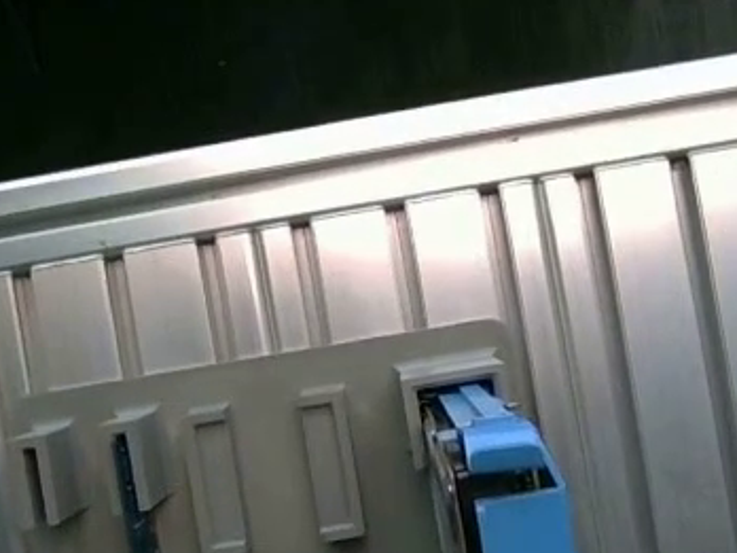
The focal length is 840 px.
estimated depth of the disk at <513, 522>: 7.3 in
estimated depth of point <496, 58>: 45.5 in
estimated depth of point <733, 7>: 45.0 in
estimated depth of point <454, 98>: 45.7 in
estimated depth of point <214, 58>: 46.2 in
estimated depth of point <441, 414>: 11.1 in
